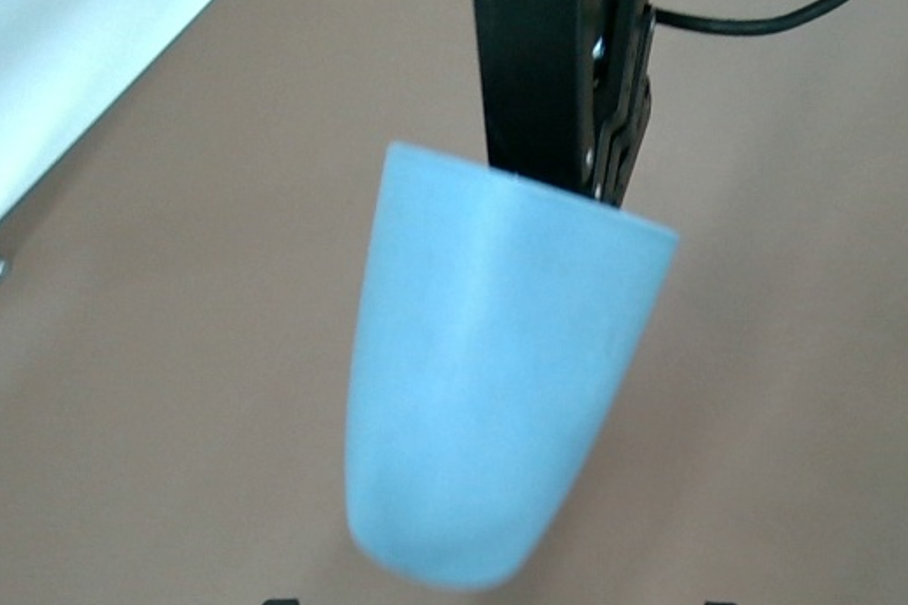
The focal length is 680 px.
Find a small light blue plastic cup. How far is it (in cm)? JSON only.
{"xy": [509, 292], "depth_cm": 18.8}
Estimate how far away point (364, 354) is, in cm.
21.3
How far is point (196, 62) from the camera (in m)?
0.667
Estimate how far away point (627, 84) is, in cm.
24.5
